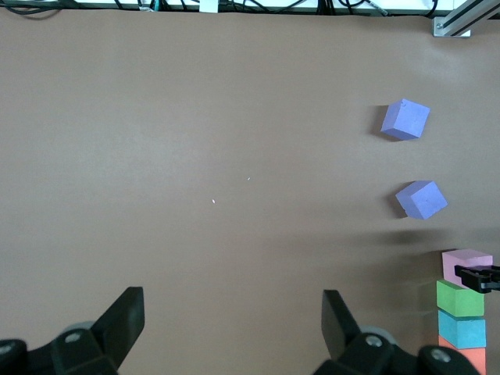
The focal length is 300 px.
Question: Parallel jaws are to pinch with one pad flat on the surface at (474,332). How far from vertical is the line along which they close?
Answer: about 1 degree

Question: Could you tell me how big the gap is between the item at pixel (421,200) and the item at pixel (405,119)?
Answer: about 3 in

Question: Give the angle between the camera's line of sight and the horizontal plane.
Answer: about 88 degrees

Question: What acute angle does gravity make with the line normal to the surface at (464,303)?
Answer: about 1 degree

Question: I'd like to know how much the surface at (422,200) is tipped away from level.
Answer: about 1 degree

